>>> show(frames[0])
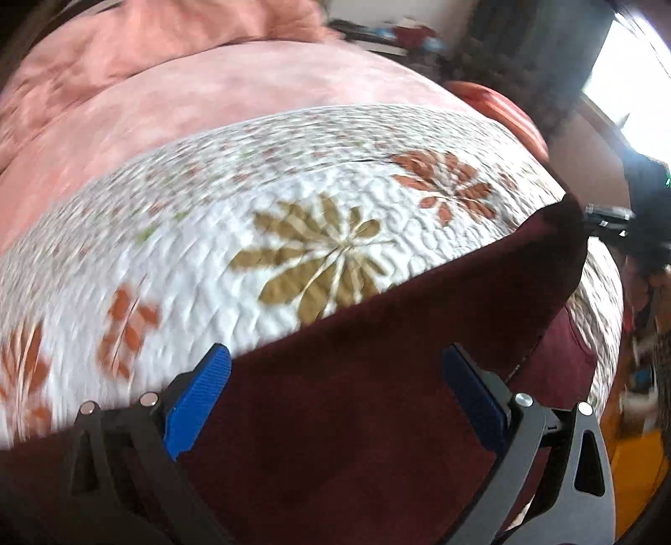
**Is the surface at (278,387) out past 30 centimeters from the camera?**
No.

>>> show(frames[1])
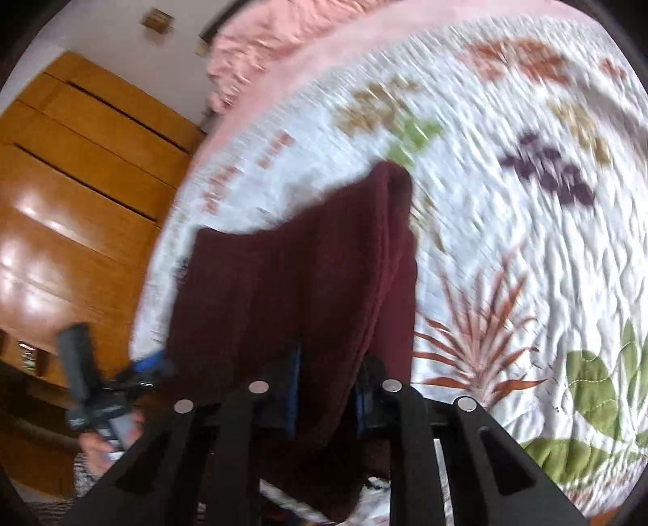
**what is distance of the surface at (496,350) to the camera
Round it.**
11 centimeters.

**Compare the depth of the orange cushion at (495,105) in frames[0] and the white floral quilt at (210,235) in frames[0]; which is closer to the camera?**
The white floral quilt.

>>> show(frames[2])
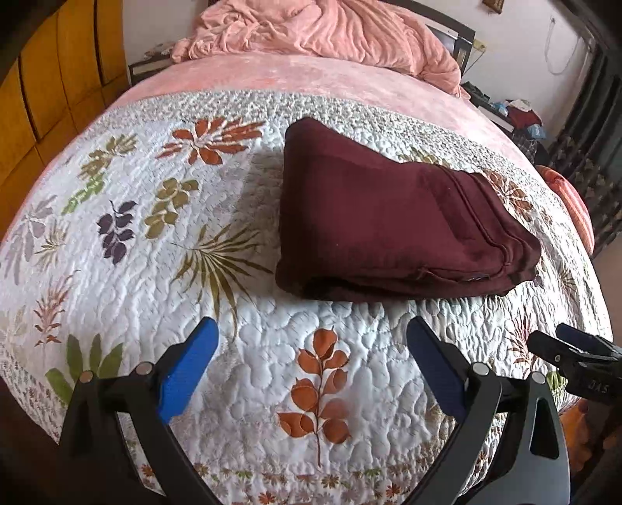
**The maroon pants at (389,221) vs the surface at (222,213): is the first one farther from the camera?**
No.

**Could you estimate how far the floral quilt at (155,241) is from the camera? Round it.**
21 centimeters.

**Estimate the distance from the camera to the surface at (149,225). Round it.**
22 centimeters.

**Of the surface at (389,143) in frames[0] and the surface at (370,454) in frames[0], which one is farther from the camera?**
The surface at (389,143) in frames[0].

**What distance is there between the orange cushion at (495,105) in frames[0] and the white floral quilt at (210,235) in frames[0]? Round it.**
123 centimeters.

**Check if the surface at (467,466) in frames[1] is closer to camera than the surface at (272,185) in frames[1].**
Yes.

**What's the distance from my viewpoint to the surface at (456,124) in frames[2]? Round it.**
57 centimeters.

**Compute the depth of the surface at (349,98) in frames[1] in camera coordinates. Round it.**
30 centimeters.

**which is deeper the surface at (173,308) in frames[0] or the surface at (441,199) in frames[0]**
The surface at (441,199) in frames[0].

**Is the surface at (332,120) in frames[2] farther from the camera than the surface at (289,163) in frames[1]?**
Yes.

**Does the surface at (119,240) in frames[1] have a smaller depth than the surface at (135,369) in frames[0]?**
No.

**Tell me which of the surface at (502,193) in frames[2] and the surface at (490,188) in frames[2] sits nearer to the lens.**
The surface at (490,188) in frames[2].

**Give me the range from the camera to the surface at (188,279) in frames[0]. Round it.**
18 centimeters.

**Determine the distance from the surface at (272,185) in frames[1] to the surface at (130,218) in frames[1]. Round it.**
178 centimeters.

